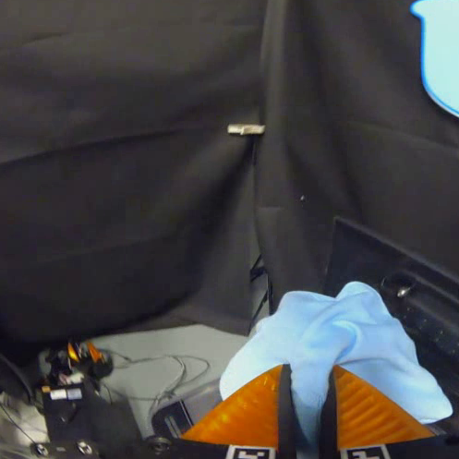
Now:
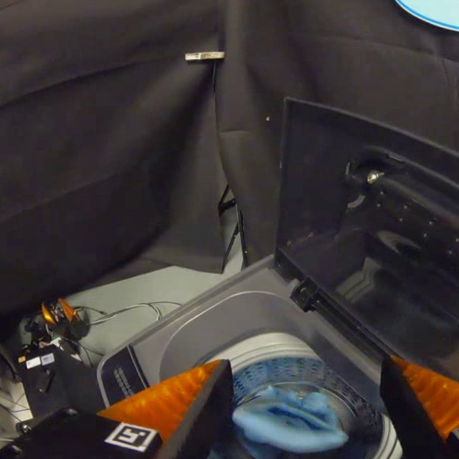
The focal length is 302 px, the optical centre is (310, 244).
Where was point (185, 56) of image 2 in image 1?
[228, 128]
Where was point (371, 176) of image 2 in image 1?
[401, 291]
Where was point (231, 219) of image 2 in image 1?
[260, 286]
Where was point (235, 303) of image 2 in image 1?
hidden
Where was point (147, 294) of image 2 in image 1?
[173, 347]
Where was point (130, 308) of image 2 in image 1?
[155, 357]
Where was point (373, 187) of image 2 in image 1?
[402, 301]
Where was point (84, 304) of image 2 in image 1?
[109, 348]
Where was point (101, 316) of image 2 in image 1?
[125, 361]
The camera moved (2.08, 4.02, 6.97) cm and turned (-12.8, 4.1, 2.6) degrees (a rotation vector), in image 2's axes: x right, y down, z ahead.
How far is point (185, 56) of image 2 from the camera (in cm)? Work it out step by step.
In image 1: (228, 128)
Lens distortion: too large to triangulate
Estimated depth ≈ 57.6 cm
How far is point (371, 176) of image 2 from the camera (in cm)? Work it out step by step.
In image 1: (401, 291)
Lens distortion: too large to triangulate
Estimated depth ≈ 19.8 cm
